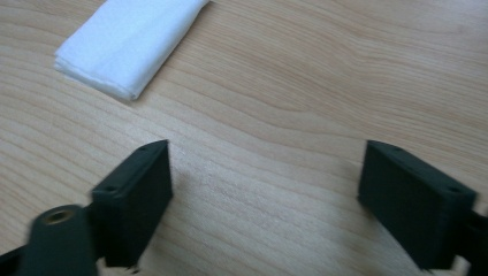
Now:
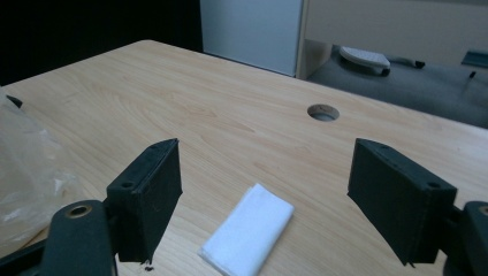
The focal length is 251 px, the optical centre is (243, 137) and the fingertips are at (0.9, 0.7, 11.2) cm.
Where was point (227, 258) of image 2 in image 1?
[96, 62]
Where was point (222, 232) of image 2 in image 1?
[88, 30]
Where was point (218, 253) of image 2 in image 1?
[82, 58]
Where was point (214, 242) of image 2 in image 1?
[74, 43]
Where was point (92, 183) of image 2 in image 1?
out of view
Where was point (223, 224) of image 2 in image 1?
[86, 22]
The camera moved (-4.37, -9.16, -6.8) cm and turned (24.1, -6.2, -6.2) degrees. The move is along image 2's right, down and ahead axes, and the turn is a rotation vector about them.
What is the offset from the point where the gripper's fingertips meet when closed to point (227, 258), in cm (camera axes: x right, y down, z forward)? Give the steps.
In image 1: (96, 62)
Lens distortion: small
Corrected for the turn = (96, 62) rotated by (-24.1, 6.2, 6.2) degrees = (138, 158)
Disparity in y = 158 - 258 = -100 px
Pixels from centre = 158 - 137 = 21 px
Depth = (focal length · move down - pixels from centre · move ahead) / disparity = (251 · (-9.16) - 21 · (-6.8)) / (-100) = (-2299.16 - (-142.8)) / (-100) = -2156.36 / (-100) = 21.6 cm
Right of the camera = (x - centre x) · depth / focal length = (227 - 243) · 21.6 / 251 = -1.4 cm
Down from the camera = (y - centre y) · depth / focal length = (258 - 137) · 21.6 / 251 = 10.4 cm
From the fingertips = (right, down, depth) - fingertips = (-1.4, 10.4, 21.6) - (0.9, 0.7, 11.2) = (-2.3, 9.7, 10.4) cm
Between the fingers? no
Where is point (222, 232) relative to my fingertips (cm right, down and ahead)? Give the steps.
In image 1: (88, 30)
Lens distortion: small
Corrected for the turn = (88, 30) rotated by (-24.1, 6.2, 6.2) degrees = (140, 132)
Disparity in y = 132 - 232 = -100 px
Pixels from centre = 132 - 137 = -5 px
Depth = (focal length · move down - pixels from centre · move ahead) / disparity = (251 · (-9.16) - (-5) · (-6.8)) / (-100) = (-2299.16 - 34) / (-100) = -2333.16 / (-100) = 23.3 cm
Right of the camera = (x - centre x) · depth / focal length = (222 - 243) · 23.3 / 251 = -1.9 cm
Down from the camera = (y - centre y) · depth / focal length = (232 - 137) · 23.3 / 251 = 8.8 cm
From the fingertips = (right, down, depth) - fingertips = (-1.9, 8.8, 23.3) - (0.9, 0.7, 11.2) = (-2.8, 8.1, 12.1) cm
Between the fingers? no
